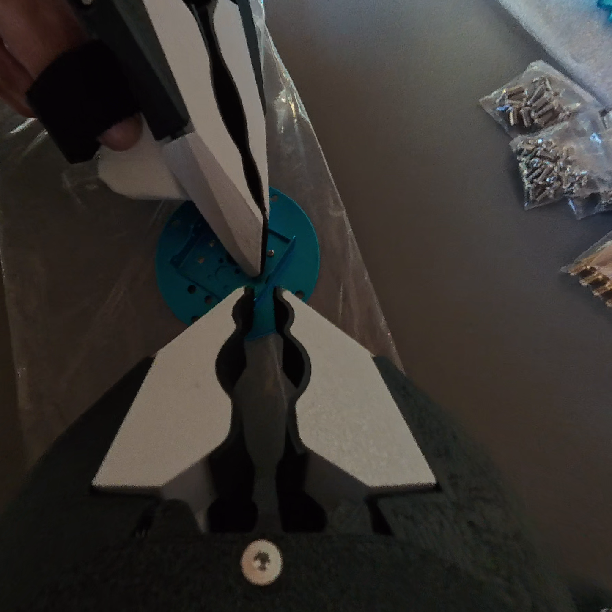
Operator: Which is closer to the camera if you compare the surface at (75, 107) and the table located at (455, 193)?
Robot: The surface at (75, 107)
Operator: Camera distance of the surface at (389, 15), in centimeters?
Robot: 21.6 centimeters
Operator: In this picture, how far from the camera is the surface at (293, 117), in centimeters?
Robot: 19.4 centimeters
